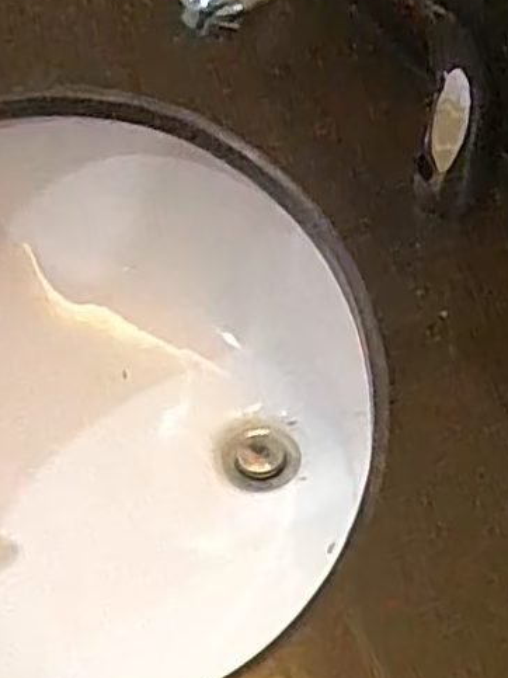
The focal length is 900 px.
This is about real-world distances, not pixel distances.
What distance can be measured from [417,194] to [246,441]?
237 millimetres

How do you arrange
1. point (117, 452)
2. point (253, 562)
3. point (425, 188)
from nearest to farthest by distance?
point (425, 188), point (253, 562), point (117, 452)

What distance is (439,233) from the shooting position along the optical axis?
54.4 centimetres

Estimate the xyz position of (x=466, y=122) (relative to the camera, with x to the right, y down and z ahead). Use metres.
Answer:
(0.118, -0.120, 0.491)

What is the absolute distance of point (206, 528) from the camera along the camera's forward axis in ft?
2.036

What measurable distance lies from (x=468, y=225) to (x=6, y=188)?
1.141 ft

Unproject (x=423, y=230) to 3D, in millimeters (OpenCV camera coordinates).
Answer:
(104, -67, 549)

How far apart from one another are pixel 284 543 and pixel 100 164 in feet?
1.030

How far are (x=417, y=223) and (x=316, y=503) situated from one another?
0.664ft

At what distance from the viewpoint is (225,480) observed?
651mm

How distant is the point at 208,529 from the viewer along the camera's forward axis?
2.033 ft

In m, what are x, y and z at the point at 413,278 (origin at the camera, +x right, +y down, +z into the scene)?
(0.100, -0.038, 0.559)

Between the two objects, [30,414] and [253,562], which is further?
[30,414]

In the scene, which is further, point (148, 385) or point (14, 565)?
point (148, 385)

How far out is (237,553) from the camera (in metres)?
0.599

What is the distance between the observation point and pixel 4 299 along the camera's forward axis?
685mm

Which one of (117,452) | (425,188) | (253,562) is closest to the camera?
(425,188)

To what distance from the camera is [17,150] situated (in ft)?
2.212

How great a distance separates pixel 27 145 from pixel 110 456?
0.768 ft

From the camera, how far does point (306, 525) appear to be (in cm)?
60.1

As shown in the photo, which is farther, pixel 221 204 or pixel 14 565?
pixel 221 204

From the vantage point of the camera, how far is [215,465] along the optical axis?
66.0cm

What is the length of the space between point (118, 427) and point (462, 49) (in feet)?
1.204
